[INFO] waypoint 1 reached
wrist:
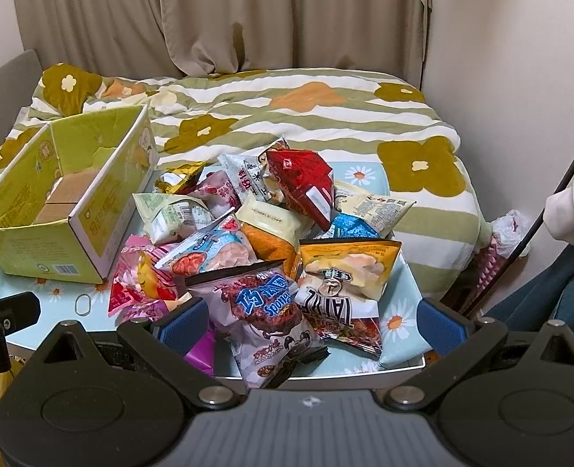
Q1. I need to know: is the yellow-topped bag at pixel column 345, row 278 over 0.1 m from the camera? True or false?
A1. True

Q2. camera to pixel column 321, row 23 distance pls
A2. 1.287 m

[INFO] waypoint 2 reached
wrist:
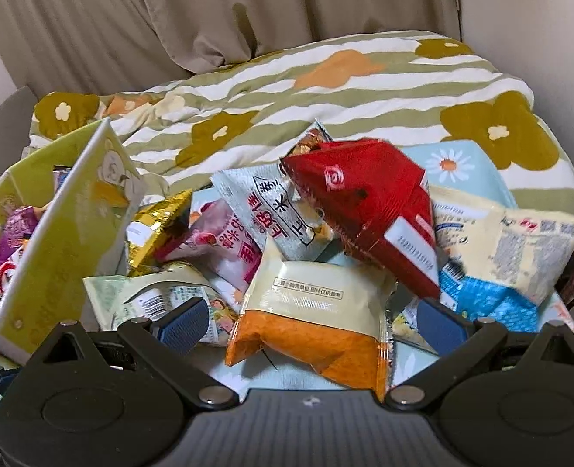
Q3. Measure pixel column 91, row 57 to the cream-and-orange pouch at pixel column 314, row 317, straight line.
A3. 1.630 m

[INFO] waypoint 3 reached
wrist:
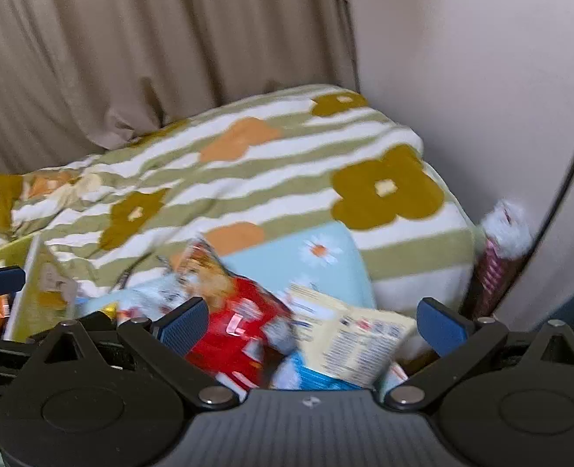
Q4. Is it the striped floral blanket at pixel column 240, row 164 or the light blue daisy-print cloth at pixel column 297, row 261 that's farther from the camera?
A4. The striped floral blanket

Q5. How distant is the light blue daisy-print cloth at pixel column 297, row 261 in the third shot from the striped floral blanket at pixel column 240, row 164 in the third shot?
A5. 0.576 m

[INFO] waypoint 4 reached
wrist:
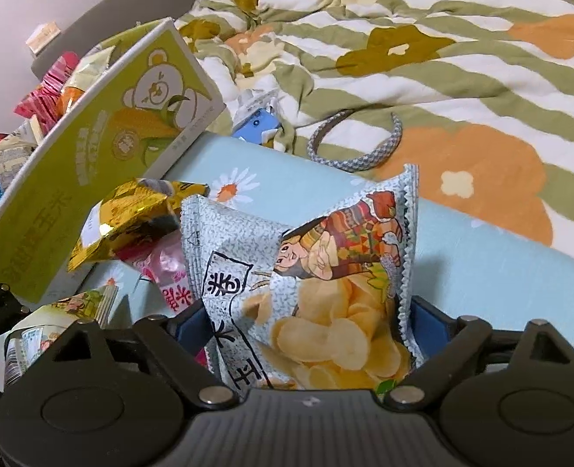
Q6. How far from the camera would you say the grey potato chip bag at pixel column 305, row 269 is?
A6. 0.114 m

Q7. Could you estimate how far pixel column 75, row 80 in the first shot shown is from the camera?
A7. 1.062 m

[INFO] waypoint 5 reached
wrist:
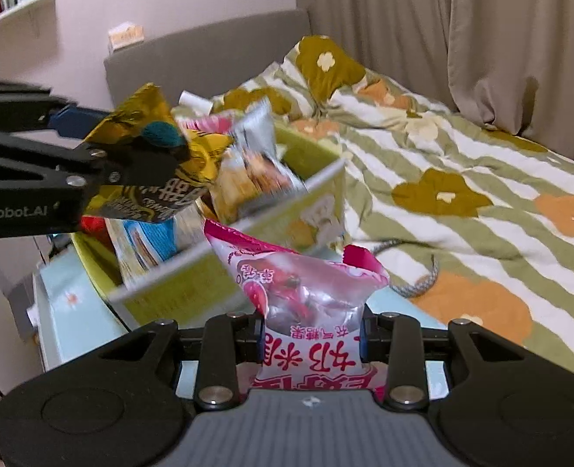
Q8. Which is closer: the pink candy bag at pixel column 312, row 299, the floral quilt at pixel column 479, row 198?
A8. The pink candy bag

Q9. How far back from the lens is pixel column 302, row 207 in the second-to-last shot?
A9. 0.215 m

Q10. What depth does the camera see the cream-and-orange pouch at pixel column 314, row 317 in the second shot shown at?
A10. 0.190 m

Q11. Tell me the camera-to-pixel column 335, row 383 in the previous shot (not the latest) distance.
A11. 0.104 m

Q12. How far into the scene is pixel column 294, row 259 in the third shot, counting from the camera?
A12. 0.407 m

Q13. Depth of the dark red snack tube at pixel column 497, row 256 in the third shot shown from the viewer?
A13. 0.692 m

